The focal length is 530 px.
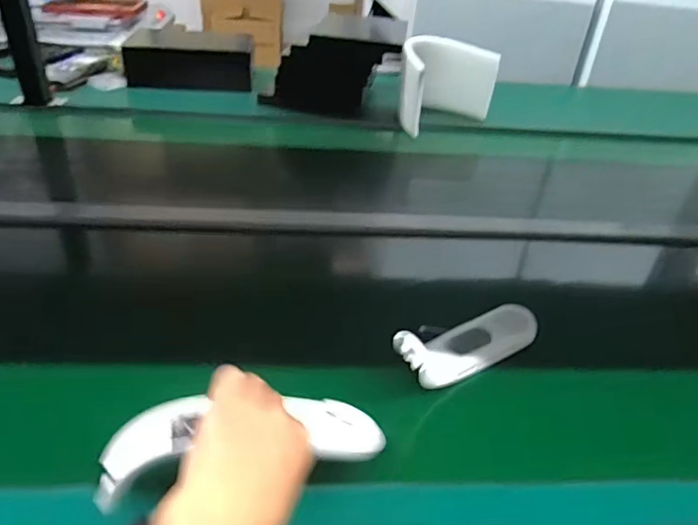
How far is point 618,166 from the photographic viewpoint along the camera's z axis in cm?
162.3

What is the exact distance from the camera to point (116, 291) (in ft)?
3.510

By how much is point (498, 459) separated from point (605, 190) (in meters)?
1.020

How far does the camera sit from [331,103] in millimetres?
1121

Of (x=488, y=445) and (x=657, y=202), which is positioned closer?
(x=488, y=445)

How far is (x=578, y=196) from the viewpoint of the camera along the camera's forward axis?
162.4 cm

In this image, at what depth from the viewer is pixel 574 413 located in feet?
2.896

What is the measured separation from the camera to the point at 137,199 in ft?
4.084

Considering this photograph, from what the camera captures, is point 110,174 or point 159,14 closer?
point 110,174

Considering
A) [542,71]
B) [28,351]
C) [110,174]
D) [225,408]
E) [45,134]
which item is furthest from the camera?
[542,71]

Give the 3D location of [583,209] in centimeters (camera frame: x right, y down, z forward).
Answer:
(73.0, -16.6, 164.4)

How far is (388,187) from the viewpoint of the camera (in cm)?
115.0

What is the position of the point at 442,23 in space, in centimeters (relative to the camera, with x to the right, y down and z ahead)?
(28.3, -72.3, 159.9)

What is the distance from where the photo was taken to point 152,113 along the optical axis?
3.718ft

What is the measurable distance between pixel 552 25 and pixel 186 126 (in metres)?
0.984

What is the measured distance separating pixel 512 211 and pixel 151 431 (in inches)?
52.91

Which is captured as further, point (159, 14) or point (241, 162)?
point (159, 14)

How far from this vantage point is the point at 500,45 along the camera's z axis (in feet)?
5.032

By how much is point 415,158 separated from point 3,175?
49.38 inches

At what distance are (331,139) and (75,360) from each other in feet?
2.237

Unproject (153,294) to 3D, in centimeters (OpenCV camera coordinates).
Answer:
(-41.5, 6.7, 112.2)

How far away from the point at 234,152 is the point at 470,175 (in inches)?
21.26

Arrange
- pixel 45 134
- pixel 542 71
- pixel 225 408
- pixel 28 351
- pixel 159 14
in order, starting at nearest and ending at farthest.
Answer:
1. pixel 225 408
2. pixel 28 351
3. pixel 45 134
4. pixel 542 71
5. pixel 159 14
